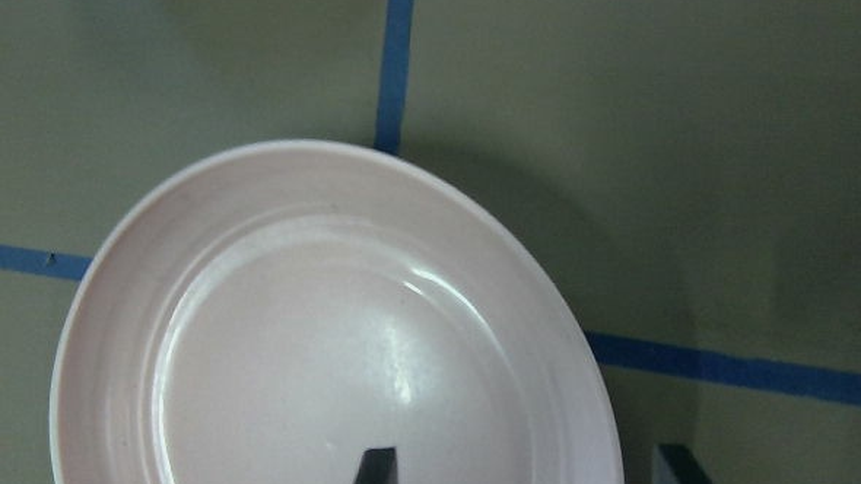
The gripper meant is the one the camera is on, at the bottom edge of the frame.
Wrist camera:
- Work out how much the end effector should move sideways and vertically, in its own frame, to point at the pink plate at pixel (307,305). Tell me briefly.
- Go 2.8 in left and 0.9 in up.
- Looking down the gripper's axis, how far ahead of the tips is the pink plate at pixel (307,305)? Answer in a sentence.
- Along the tool axis, the pink plate at pixel (307,305) sits beyond the tool tip by 3.5 in.
